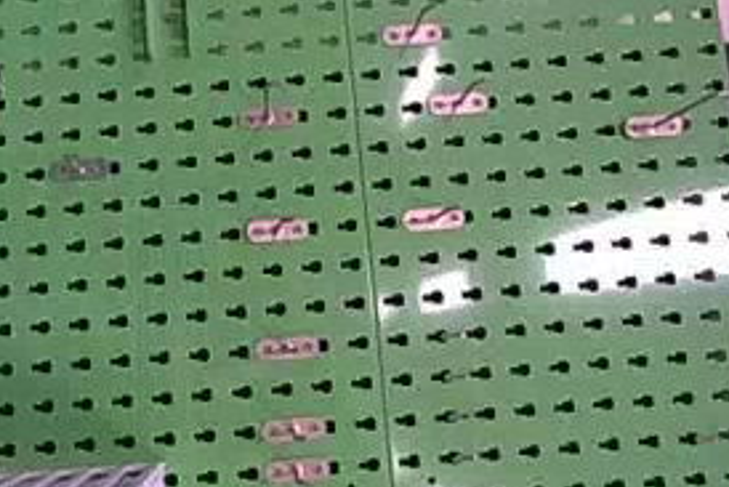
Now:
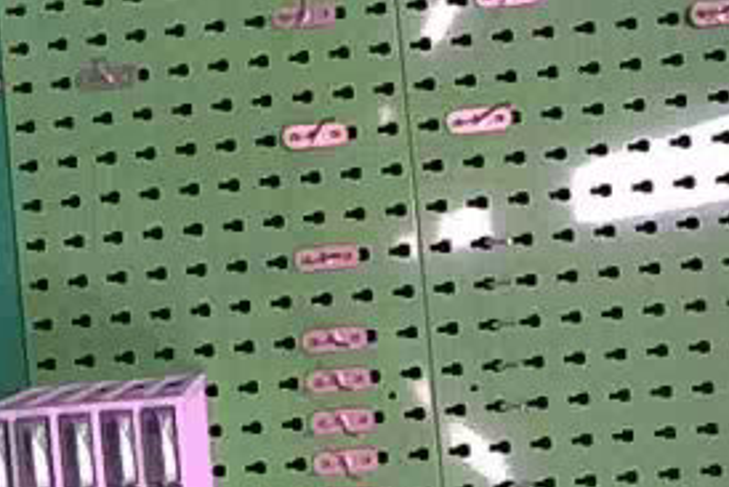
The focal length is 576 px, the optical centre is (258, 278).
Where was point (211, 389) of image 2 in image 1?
[170, 479]
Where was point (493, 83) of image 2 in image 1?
[446, 185]
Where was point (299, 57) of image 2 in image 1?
[263, 155]
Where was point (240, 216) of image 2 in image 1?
[204, 307]
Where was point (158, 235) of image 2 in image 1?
[123, 323]
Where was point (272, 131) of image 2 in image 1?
[237, 225]
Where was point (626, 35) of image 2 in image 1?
[568, 144]
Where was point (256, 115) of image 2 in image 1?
[222, 210]
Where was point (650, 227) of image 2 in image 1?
[597, 324]
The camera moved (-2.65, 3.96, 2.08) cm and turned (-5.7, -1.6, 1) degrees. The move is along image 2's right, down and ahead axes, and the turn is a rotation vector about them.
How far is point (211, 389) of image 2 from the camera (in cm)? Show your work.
In image 1: (170, 479)
Lens distortion: small
Corrected for the turn = (170, 479) rotated by (5.7, 1.6, -1) degrees = (192, 417)
Disparity in y = 417 - 389 = 28 px
Pixels from centre = 417 - 278 = 139 px
Depth = (focal length × move down - pixels from centre × move ahead) / disparity = (576 × 3.96 - 139 × 2.08) / 28 = (2280.96 - 289.12) / 28 = 1991.84 / 28 = 71.1 cm
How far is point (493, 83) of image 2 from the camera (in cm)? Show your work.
In image 1: (446, 185)
Lens distortion: small
Corrected for the turn = (446, 185) rotated by (5.7, 1.6, -1) degrees = (466, 120)
Disparity in y = 120 - 83 = 37 px
Pixels from centre = 120 - 278 = -158 px
Depth = (focal length × move down - pixels from centre × move ahead) / disparity = (576 × 3.96 - (-158) × 2.08) / 37 = (2280.96 - (-328.64)) / 37 = 2609.6 / 37 = 70.5 cm
